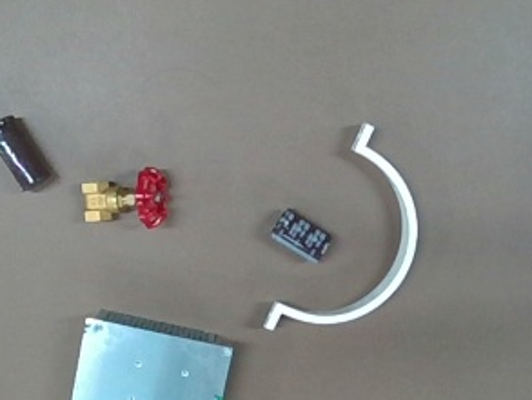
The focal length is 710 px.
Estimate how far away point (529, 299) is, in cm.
64.5
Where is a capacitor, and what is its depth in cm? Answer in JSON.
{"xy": [15, 153], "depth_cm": 59.6}
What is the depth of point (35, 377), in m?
0.66
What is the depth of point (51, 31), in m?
0.61
